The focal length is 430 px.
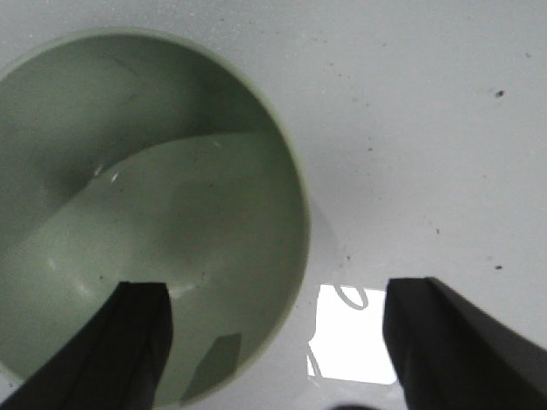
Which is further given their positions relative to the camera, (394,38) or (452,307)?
(394,38)

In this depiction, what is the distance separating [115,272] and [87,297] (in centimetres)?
1.6

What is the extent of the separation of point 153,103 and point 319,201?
0.291 ft

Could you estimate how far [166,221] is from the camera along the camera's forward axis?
0.673 ft

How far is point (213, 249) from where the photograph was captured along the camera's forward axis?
8.09 inches

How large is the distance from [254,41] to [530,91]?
0.436 feet

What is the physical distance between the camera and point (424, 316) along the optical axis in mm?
95

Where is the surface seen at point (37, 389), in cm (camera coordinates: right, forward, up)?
(-4.1, 7.5, -3.2)

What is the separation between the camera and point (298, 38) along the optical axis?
0.205 m

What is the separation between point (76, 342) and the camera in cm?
8.7

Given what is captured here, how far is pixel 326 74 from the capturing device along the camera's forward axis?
20.6 cm

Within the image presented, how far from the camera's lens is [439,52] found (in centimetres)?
20.5

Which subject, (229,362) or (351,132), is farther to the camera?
(351,132)

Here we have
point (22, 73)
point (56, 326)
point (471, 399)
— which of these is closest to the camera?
point (471, 399)

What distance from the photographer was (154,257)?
20.6 cm

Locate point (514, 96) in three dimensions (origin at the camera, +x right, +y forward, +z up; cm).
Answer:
(11.4, 20.6, 5.1)

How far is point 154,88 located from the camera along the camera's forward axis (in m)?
0.179

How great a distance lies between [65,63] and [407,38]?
0.150 m

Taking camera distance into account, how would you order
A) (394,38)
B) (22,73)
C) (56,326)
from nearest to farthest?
1. (22,73)
2. (56,326)
3. (394,38)

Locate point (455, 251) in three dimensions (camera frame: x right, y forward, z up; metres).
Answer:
(0.087, 0.210, -0.022)

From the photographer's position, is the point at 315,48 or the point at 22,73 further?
the point at 315,48

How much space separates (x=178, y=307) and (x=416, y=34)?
0.170m

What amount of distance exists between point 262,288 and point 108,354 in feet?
0.344
